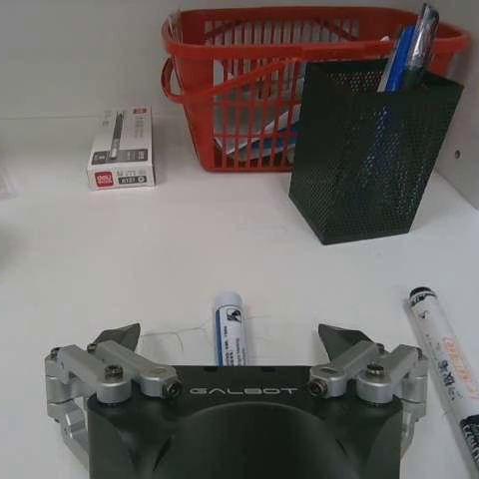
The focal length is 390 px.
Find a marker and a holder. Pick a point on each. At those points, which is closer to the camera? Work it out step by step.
Marker: at (449, 359), depth ≈ 19.3 cm
Holder: at (371, 149), depth ≈ 24.2 cm
Depths: 19.3 < 24.2
Answer: marker
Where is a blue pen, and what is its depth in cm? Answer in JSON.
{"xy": [397, 60], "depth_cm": 25.9}
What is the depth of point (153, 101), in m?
0.481
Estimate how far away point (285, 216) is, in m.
0.314
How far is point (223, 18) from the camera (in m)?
0.419
